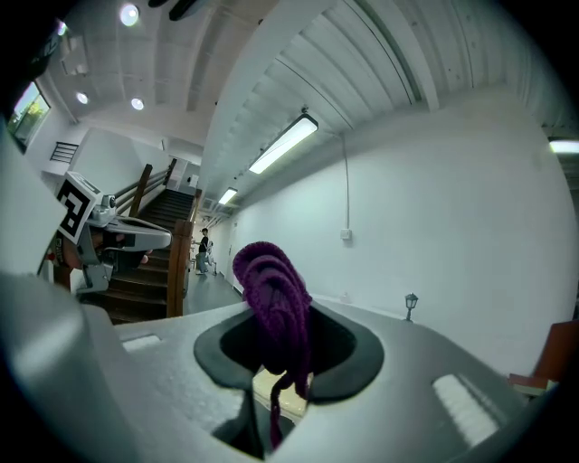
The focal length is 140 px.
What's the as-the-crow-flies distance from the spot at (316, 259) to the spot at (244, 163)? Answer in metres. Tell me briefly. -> Around 2.03 m.
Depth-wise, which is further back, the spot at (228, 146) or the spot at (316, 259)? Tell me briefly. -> The spot at (228, 146) is further away.
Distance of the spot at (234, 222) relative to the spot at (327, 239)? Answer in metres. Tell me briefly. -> roughly 3.47 m
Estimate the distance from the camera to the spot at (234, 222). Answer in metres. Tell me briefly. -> It's about 4.09 m away.
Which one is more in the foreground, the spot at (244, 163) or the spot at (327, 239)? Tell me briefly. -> The nearer one is the spot at (327, 239).
